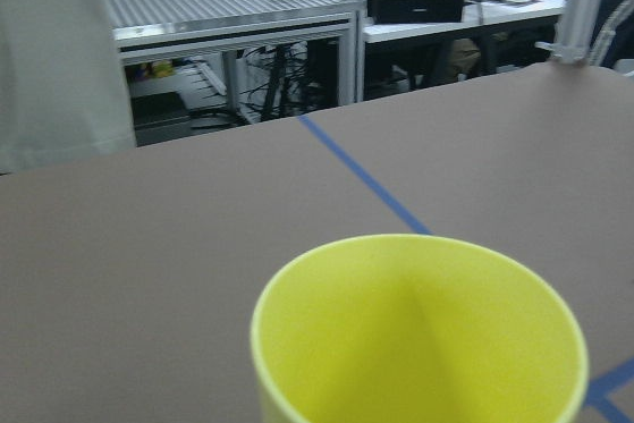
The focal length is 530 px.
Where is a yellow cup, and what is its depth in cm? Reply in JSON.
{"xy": [354, 348], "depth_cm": 15.6}
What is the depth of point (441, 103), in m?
0.598
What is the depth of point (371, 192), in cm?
43.9
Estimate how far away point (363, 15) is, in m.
1.210
